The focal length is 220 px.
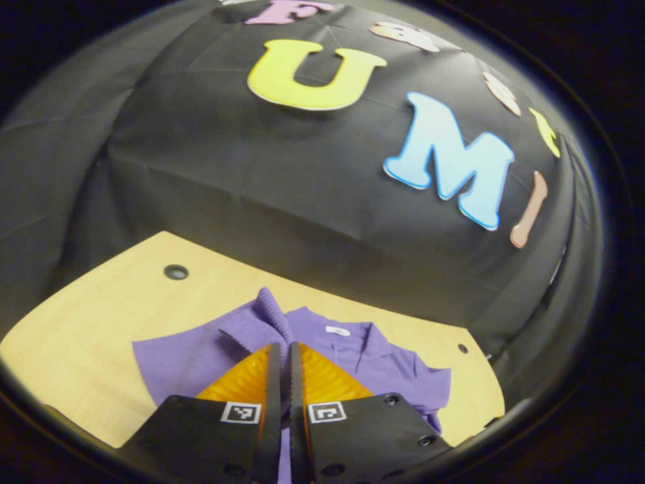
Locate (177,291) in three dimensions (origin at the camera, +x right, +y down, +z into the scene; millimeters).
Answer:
(-273, 108, 330)

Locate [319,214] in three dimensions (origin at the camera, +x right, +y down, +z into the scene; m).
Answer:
(-0.006, -0.073, 0.507)

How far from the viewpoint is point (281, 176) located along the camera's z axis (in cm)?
48.3

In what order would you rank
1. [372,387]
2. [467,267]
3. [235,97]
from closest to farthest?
[372,387], [235,97], [467,267]

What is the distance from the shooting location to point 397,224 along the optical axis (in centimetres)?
51.4

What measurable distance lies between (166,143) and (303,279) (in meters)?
0.602

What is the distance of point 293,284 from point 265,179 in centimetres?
31.1

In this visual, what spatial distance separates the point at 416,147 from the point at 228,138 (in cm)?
47.6

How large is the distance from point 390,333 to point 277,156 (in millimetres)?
578

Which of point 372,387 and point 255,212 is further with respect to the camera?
point 255,212

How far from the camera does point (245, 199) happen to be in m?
0.495

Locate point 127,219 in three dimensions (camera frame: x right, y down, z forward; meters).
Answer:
(-0.658, -0.096, 0.510)

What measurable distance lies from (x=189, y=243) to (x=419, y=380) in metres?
0.697

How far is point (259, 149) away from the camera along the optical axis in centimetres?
46.3

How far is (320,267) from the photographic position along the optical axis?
553 millimetres

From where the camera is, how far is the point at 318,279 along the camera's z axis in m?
0.567

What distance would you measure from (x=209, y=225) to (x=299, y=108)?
1.389ft

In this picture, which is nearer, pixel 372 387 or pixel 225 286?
pixel 372 387

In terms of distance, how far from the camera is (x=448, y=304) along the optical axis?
60.8 cm

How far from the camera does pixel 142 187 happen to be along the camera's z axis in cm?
47.4

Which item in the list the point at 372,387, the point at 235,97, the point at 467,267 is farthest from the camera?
the point at 467,267

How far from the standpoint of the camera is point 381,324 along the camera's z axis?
52.9 centimetres

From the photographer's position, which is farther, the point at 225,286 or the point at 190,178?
the point at 190,178
